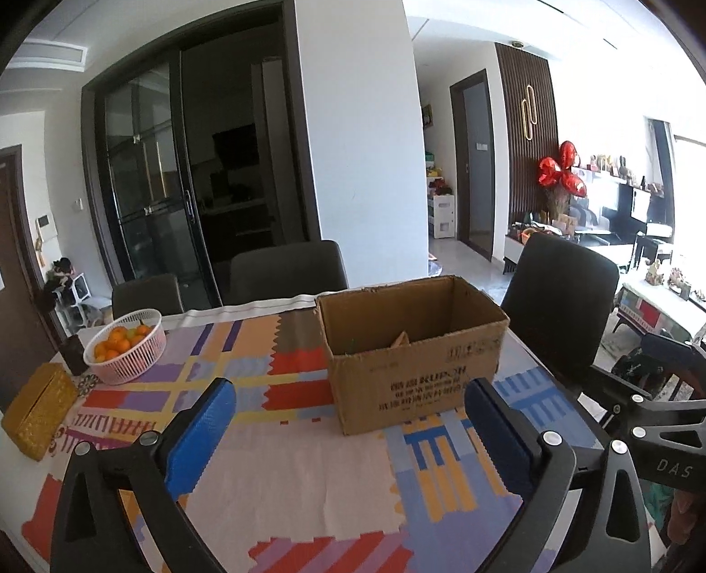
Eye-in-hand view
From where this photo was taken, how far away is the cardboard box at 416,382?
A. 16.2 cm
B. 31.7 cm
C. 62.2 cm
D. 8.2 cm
B
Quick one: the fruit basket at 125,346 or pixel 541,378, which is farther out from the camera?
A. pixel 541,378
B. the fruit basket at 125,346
B
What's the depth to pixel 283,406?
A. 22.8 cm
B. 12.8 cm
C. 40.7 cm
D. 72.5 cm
C
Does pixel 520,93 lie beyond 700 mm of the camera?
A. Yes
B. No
A
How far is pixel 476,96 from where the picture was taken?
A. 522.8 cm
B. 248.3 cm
B
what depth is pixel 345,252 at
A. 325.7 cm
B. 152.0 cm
B
